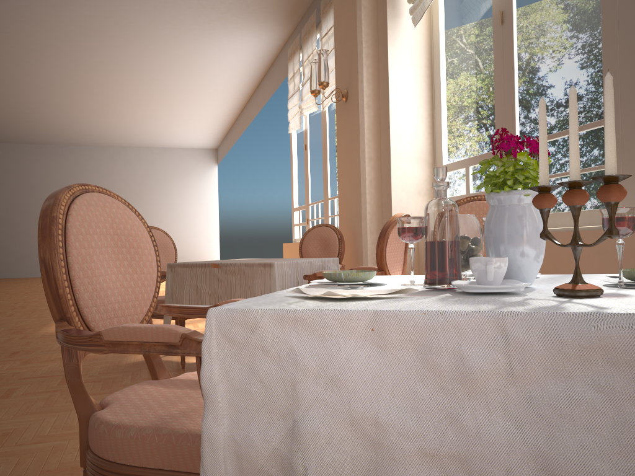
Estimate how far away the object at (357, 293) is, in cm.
89.1
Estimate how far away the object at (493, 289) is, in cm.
92.6
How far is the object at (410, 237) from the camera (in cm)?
108.7
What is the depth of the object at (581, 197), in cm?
83.6
